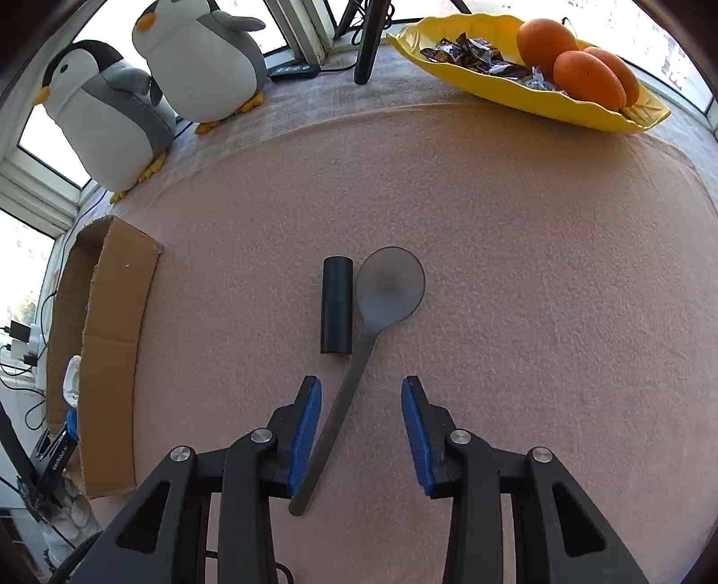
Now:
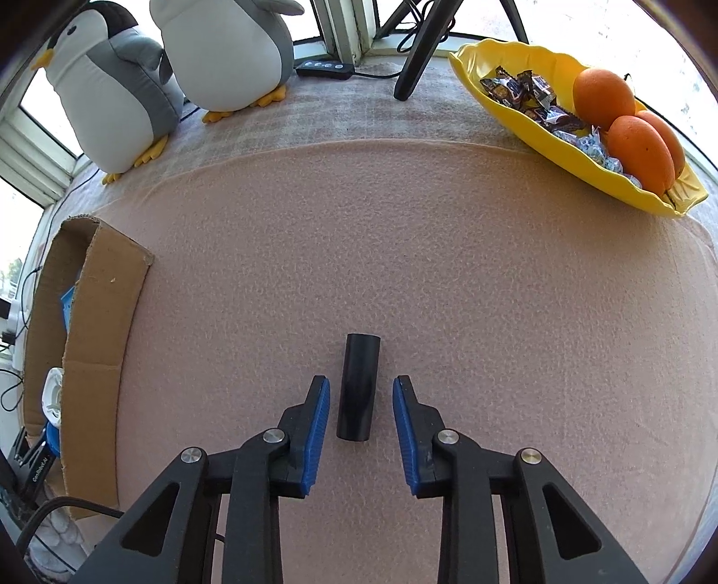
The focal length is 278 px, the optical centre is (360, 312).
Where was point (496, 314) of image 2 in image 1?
[460, 230]
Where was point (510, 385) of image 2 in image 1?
[484, 290]
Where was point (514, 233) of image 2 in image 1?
[468, 165]
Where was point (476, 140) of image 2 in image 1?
[428, 102]
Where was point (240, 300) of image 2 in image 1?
[237, 260]
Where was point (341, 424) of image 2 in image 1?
[323, 335]
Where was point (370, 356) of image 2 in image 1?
[344, 270]
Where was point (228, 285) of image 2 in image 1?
[226, 251]
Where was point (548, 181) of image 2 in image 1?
[498, 121]
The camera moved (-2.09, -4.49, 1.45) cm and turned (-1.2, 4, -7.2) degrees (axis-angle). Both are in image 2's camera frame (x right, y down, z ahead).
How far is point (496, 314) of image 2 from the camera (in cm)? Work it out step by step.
In image 1: (460, 230)
Lens distortion: too large to triangulate
Depth by eye ~ 13.8 cm
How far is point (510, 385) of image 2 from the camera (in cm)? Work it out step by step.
In image 1: (484, 290)
Lens distortion: too large to triangulate
Depth by eye ~ 12.8 cm
